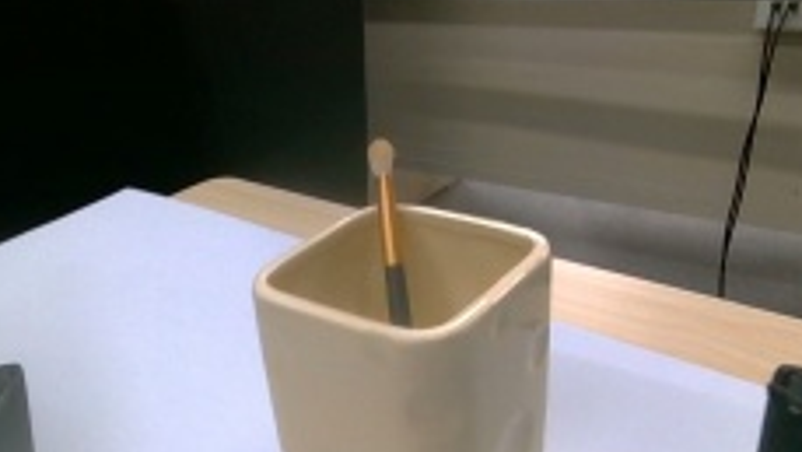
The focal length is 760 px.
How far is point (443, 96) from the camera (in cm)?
164.4
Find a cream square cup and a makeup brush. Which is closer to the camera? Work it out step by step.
Cream square cup: pixel (408, 404), depth ≈ 22.6 cm
Makeup brush: pixel (379, 152), depth ≈ 28.8 cm
Compare the depths: 22.6 < 28.8
Answer: cream square cup
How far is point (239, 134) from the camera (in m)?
1.316
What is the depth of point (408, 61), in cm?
166.1
